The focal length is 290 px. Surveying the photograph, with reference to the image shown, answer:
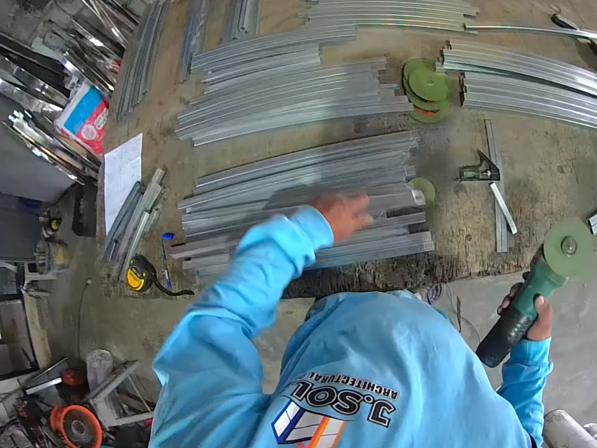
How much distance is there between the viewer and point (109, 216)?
818 mm

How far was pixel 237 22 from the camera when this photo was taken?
71.3cm

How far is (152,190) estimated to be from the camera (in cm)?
74.1

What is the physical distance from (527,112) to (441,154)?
0.265 meters

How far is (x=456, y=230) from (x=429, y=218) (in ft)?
0.212

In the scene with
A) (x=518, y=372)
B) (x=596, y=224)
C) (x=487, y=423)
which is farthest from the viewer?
(x=596, y=224)

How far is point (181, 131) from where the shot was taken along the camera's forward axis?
708 mm

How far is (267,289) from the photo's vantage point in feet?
1.289

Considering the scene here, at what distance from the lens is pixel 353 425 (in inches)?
7.12

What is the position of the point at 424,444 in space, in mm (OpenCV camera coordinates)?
(91, 179, 163)

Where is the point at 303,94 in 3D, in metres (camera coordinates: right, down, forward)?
(0.002, -0.303, 0.630)

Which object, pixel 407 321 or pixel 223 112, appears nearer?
pixel 407 321

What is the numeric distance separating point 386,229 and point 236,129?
0.430 m

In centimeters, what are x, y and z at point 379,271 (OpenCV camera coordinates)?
(16.8, 10.0, 57.9)

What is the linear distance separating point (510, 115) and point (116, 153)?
1.169 m

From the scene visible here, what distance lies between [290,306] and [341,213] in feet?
3.193

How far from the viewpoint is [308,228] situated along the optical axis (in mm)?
435

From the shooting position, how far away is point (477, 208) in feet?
1.715

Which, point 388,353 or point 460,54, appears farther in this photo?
point 460,54

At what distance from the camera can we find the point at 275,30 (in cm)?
69.3

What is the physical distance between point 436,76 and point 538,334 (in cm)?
59.8

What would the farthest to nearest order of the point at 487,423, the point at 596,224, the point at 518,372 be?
the point at 596,224
the point at 518,372
the point at 487,423

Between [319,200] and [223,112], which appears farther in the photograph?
[223,112]
